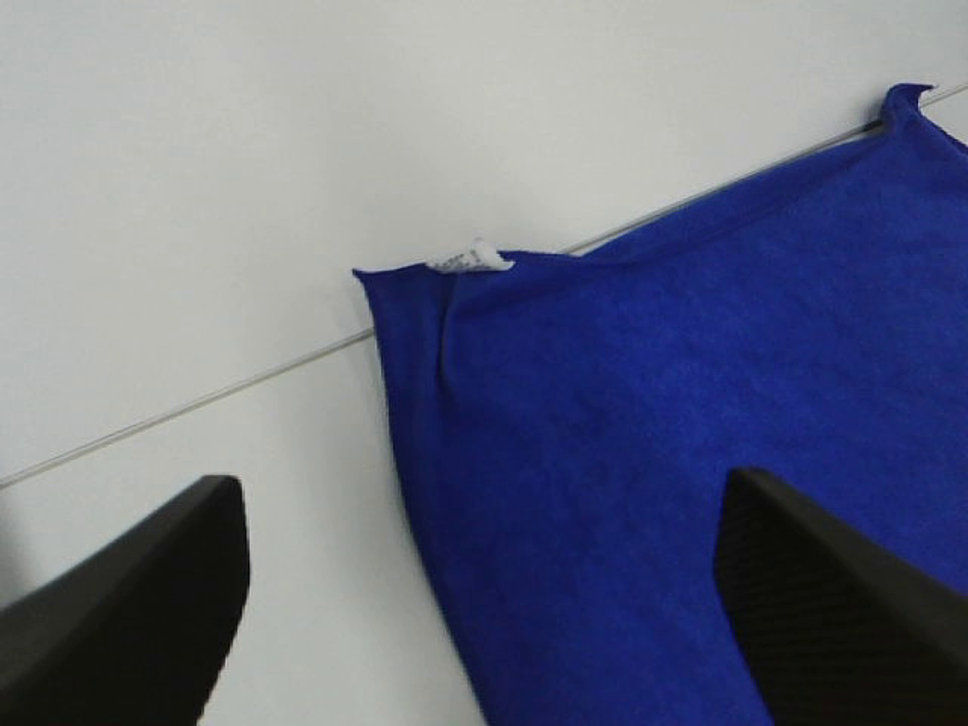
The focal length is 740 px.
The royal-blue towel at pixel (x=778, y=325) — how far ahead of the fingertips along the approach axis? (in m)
0.239 m more.

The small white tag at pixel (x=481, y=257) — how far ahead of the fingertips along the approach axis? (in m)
0.234 m more.

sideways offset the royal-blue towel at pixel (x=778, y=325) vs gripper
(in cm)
Approximately 14.8 cm to the right.

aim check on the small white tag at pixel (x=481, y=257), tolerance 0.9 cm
no

